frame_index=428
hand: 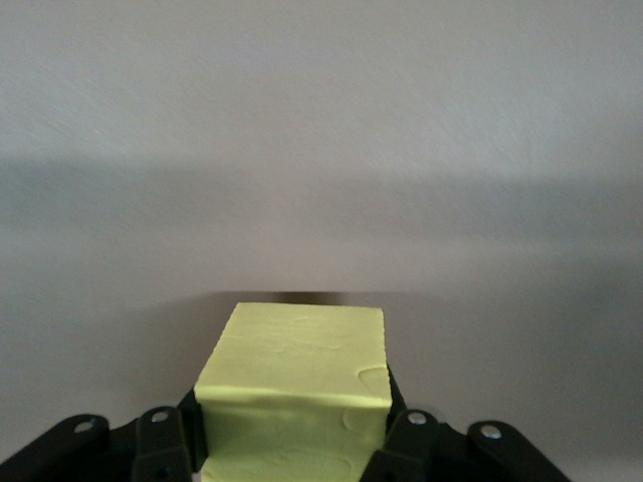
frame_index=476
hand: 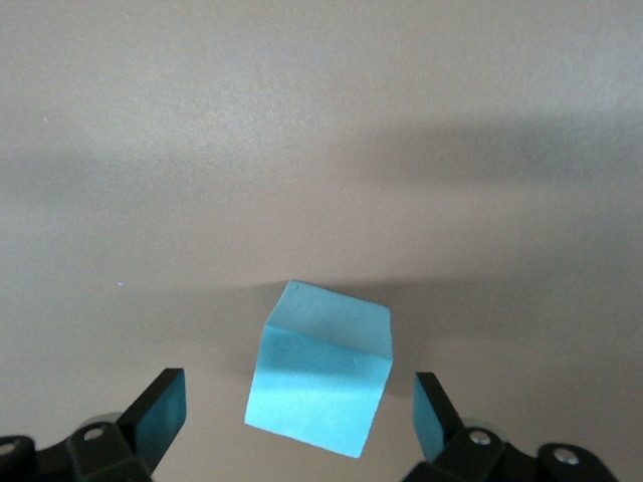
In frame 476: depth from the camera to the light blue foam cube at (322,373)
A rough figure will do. 182 mm
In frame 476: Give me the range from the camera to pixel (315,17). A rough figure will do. 193 mm
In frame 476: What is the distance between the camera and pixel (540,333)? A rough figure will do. 225 mm
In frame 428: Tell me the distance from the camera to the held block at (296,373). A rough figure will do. 122 mm
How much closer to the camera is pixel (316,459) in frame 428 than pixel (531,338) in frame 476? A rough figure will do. 104 mm
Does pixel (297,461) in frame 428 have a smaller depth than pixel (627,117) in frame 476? yes
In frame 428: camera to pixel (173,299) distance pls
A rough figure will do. 191 mm
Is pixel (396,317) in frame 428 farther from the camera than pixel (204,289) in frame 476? no
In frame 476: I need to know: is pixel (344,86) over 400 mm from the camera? no
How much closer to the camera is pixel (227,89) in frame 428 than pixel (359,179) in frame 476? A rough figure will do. 38 mm
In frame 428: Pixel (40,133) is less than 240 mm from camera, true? yes
